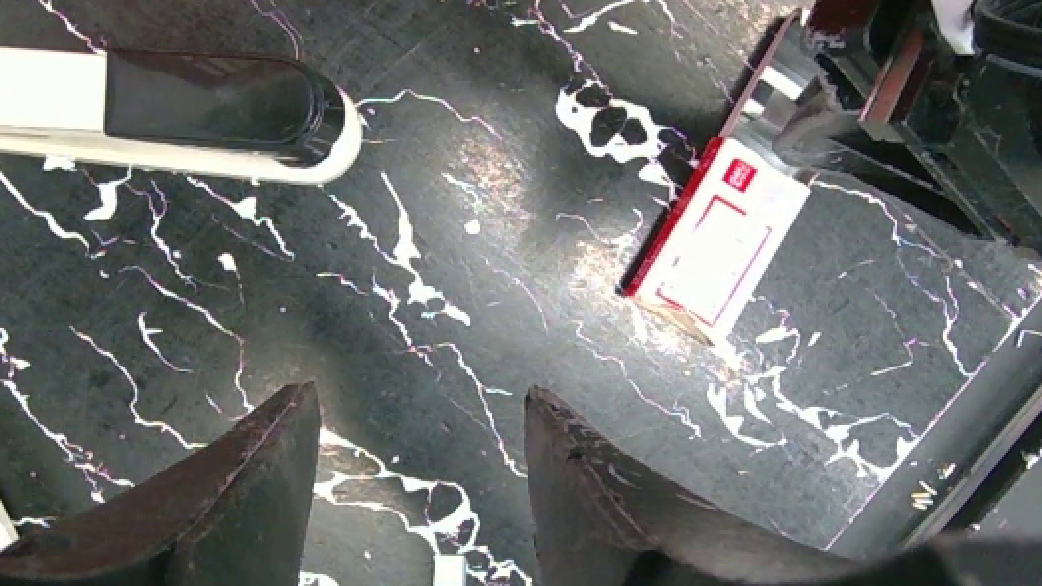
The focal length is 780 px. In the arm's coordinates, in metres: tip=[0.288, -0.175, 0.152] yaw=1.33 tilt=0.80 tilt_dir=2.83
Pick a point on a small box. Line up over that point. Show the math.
Small box: pixel (699, 271)
Where the gripper would land: (392, 328)
Error right in the picture ≈ 0.112 m
Error up in the picture ≈ 0.022 m
Picture right, in the arm's axes = (cos(yaw), sin(yaw)) = (cos(1.33), sin(1.33)) = (0.238, 0.971)
Picture up, in the arm's axes = (-sin(yaw), cos(yaw)) = (-0.971, 0.238)
Move = error right × picture right + error up × picture up = 0.112 × (0.238, 0.971) + 0.022 × (-0.971, 0.238) = (0.005, 0.114) m
New position = tip + move = (0.288, -0.175) + (0.005, 0.114) = (0.293, -0.061) m
Distance to move = √(0.005² + 0.114²) = 0.114 m
Lined up already (within 0.02 m)? 0.114 ≥ 0.02, so no
